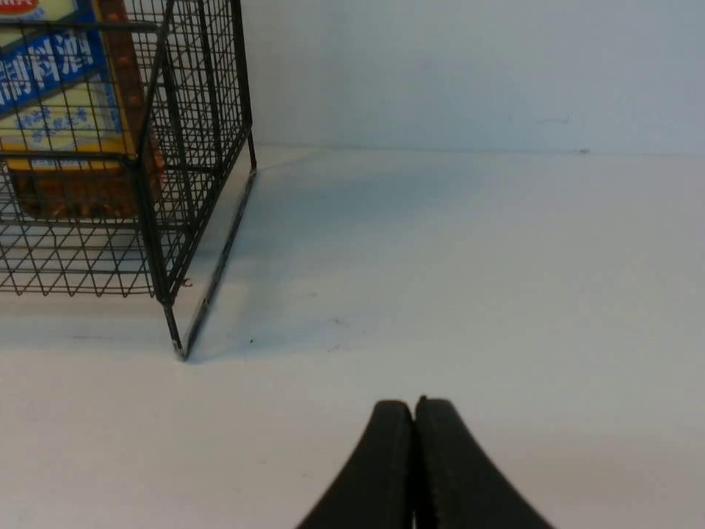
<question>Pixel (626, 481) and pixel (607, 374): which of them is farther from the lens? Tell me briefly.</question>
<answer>Looks like pixel (607, 374).</answer>
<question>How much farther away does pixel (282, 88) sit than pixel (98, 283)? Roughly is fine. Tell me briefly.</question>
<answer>Looks like 14 cm.</answer>
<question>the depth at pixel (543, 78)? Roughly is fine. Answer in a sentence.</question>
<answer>That's 55 cm.</answer>
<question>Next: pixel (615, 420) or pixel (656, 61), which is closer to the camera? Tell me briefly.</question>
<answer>Looks like pixel (615, 420).</answer>
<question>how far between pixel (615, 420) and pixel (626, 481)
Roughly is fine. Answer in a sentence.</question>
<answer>That's roughly 4 cm.</answer>
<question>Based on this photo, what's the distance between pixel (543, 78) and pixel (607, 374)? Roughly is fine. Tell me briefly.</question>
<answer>Roughly 29 cm.</answer>
